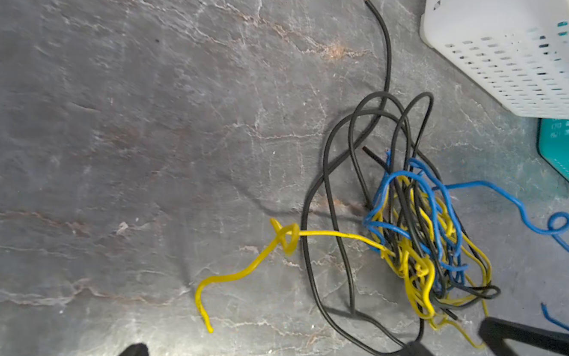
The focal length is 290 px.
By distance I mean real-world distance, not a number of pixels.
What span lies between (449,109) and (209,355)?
28.5 centimetres

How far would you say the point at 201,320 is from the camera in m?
0.152

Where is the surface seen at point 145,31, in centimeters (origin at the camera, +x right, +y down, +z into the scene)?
(-7.0, -6.8, 14.5)

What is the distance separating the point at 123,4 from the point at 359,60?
158 mm

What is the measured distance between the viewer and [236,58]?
0.171m

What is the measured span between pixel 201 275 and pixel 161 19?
0.415 ft

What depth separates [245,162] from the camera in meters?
0.171

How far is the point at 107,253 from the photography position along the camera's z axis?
13.0 cm

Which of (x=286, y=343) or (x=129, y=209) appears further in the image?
(x=286, y=343)

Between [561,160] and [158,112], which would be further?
[561,160]

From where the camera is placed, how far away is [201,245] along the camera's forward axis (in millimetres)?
155

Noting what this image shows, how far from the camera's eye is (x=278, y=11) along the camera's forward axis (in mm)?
188

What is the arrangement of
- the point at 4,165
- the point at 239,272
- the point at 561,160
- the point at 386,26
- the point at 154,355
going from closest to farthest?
the point at 4,165, the point at 154,355, the point at 239,272, the point at 386,26, the point at 561,160

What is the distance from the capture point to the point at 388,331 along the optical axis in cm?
23.0

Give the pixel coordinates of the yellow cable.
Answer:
(239, 275)

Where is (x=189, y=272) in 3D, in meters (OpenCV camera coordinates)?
(-0.051, 0.048, 0.150)

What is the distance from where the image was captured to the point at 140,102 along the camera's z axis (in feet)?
0.465

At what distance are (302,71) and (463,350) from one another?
29.9cm
